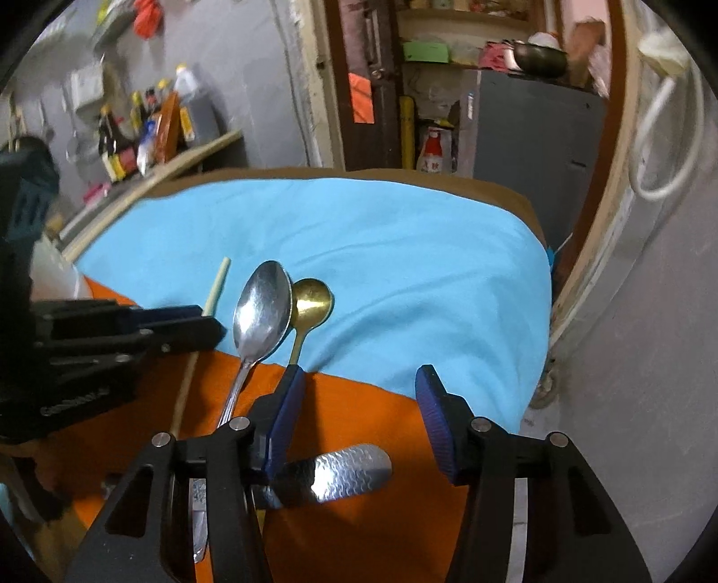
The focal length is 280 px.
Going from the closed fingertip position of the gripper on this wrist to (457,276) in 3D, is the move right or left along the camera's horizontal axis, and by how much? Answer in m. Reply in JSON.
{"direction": "right", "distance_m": 0.054}

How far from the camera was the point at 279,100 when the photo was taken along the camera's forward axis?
0.506 metres

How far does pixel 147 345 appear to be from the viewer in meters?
0.102

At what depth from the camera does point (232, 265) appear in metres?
0.179

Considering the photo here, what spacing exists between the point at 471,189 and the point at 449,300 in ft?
0.363

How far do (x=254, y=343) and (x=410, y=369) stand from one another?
0.080 meters

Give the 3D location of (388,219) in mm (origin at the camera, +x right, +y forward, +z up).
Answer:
(21, 176, 53)

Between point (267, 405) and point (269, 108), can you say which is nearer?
point (267, 405)

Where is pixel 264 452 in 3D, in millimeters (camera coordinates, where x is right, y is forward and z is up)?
(-25, 65, -42)

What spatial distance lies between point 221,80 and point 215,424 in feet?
2.541

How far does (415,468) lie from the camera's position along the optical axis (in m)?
0.096

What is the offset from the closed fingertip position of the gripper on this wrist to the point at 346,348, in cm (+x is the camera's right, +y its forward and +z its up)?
(-0.6, 0.3, 1.3)

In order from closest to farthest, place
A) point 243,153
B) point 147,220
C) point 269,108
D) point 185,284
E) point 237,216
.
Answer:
point 185,284 < point 237,216 < point 147,220 < point 269,108 < point 243,153

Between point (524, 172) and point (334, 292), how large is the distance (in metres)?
0.936

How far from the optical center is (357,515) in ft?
0.277

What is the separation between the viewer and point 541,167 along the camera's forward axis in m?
0.701

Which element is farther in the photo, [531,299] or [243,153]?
[243,153]

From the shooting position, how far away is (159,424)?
0.112 metres

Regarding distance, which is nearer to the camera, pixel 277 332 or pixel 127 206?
pixel 277 332

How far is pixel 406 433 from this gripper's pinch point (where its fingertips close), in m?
0.037

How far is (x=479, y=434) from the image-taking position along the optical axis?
0.067m

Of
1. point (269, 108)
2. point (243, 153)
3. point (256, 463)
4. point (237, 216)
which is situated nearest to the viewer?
point (256, 463)

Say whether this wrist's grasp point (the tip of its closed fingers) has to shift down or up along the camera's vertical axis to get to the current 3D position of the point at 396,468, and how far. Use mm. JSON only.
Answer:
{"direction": "down", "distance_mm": 32}

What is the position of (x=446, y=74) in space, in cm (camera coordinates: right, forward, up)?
(54.0, 117.4, 134.8)

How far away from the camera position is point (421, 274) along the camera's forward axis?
0.487ft

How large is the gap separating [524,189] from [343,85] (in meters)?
0.687

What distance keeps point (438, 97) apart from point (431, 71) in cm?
18.6
